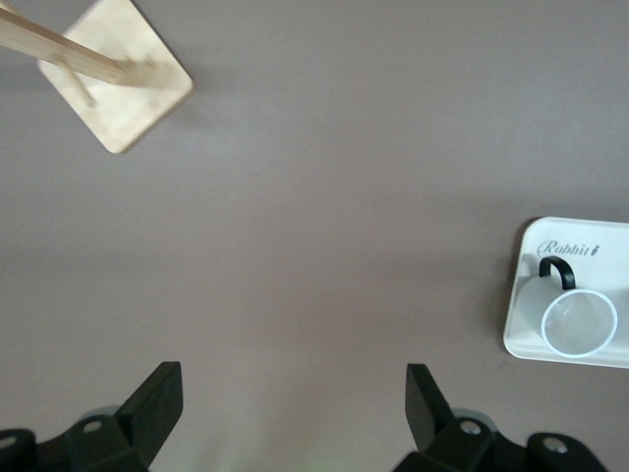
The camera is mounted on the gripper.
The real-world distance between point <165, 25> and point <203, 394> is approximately 567 millimeters.
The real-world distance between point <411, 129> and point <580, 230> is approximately 289 millimeters.
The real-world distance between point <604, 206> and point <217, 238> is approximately 569 millimeters.
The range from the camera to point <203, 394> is 635 millimeters.
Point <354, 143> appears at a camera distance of 542 millimeters.
